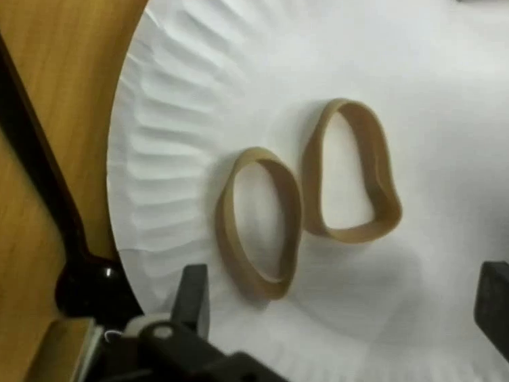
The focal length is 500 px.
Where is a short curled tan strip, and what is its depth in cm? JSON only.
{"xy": [360, 116], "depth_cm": 17.1}
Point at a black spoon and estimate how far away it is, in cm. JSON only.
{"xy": [92, 289], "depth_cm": 18.6}
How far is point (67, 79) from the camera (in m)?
0.168
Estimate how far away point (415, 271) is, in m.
0.195
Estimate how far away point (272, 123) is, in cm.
17.3
